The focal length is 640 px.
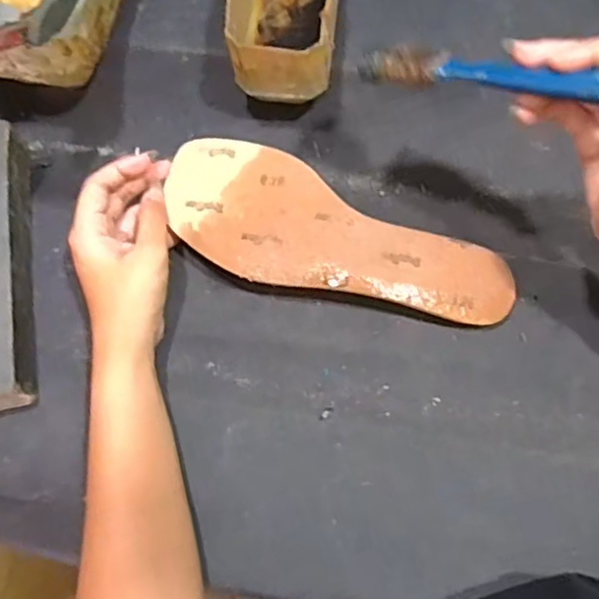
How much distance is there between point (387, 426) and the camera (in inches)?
16.24

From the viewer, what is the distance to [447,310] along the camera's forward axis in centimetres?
40.7

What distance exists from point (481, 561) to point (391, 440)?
8.4 centimetres

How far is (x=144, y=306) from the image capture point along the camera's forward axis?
1.315 ft

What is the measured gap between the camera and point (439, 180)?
486 mm

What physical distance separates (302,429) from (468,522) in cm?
11.4

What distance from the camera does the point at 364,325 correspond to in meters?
0.43

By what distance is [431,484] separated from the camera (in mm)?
400

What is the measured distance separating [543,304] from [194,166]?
0.25m

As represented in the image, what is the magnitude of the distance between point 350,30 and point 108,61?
7.67 inches

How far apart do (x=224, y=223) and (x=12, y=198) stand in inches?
5.84

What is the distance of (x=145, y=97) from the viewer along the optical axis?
20.17 inches

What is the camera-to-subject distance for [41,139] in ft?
1.75

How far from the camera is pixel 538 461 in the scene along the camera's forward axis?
1.309ft

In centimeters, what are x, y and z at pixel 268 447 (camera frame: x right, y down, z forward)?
(-1.9, 9.1, 41.4)

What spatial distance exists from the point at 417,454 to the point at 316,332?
0.329ft

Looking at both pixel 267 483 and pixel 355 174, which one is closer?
pixel 267 483

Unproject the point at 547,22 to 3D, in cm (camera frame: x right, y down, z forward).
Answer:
(19.7, -22.0, 48.0)

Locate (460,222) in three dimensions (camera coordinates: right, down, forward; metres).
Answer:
(0.121, -0.058, 0.469)

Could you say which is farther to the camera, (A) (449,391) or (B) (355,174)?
(B) (355,174)
